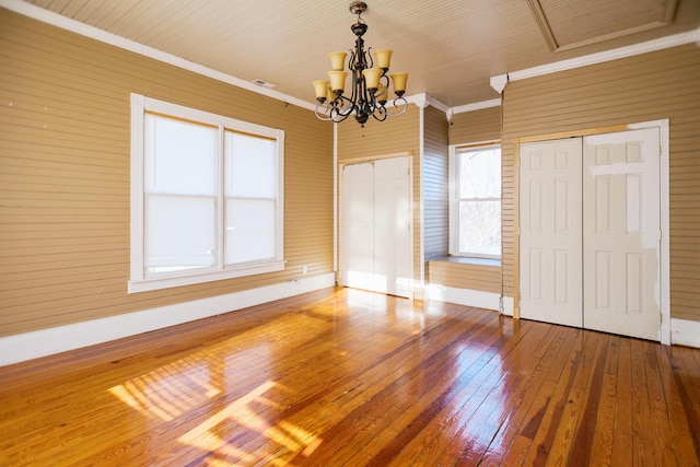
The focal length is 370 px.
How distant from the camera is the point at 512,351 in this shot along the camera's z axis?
12.0ft

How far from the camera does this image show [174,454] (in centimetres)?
207

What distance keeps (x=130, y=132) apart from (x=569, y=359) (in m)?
4.99

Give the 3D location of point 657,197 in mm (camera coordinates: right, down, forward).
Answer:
(3245, -380, 3896)

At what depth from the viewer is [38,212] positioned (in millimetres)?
3402

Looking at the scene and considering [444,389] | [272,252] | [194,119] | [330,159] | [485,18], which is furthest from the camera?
[330,159]

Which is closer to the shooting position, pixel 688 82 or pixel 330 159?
pixel 688 82

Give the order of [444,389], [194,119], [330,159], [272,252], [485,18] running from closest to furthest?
[444,389] → [485,18] → [194,119] → [272,252] → [330,159]

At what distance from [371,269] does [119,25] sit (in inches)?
181

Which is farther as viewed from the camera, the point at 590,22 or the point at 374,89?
the point at 590,22

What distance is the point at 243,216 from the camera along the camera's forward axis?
5.16 meters

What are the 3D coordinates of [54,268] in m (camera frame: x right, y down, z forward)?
(-2.80, 0.33, 3.49)

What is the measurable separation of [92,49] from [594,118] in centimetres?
544

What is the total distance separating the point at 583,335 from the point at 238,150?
4831 mm

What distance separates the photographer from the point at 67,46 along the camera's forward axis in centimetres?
354

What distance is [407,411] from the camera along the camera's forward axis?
2531 millimetres

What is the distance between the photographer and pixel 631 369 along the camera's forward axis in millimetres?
3250

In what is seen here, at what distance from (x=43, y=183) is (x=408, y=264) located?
459 cm

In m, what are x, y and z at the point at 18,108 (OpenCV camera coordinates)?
(-2.94, -1.11, 3.28)

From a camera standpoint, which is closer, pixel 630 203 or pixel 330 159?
pixel 630 203

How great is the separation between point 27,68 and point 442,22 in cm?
384

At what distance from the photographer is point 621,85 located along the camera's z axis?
4.11 meters

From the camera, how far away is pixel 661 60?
389 cm
